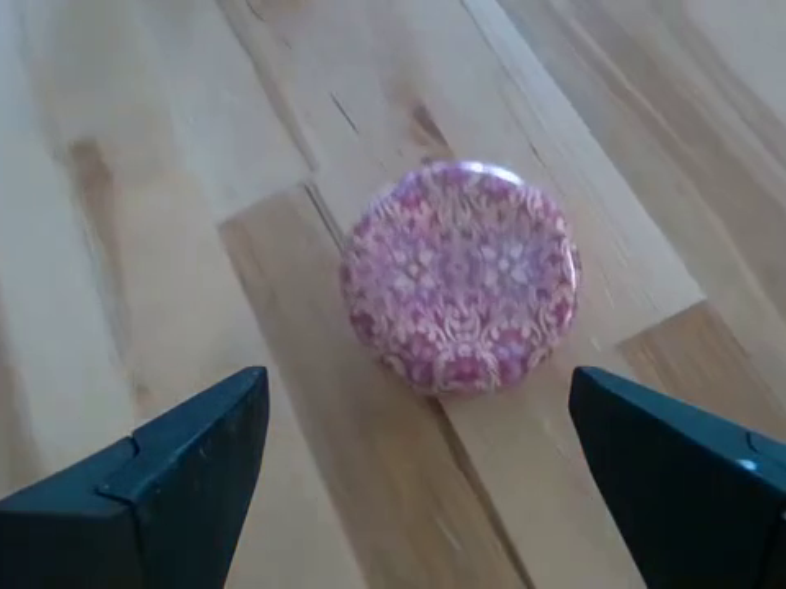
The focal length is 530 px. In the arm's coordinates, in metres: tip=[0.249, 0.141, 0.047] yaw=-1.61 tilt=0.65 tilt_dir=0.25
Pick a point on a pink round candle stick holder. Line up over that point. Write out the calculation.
Pink round candle stick holder: at (460, 275)
Where the gripper would land: (443, 393)
Offset right in the picture ≈ 0.006 m
Offset up in the picture ≈ 0.030 m
Picture right, in the arm's axes = (cos(yaw), sin(yaw)) = (cos(-1.61), sin(-1.61)) = (-0.039, -0.999)
Picture up, in the arm's axes = (-sin(yaw), cos(yaw)) = (0.999, -0.039)
Move = offset right * picture right + offset up * picture up = 0.006 * (-0.039, -0.999) + 0.030 * (0.999, -0.039) = (0.030, -0.007) m
Goal = tip + move = (0.249, 0.141) + (0.030, -0.007) = (0.279, 0.134) m
Length of the move = sqrt(0.030^2 + (-0.007)^2) = 0.031 m
Already lined up (within 0.02 m)? 0.031 >= 0.02, so no
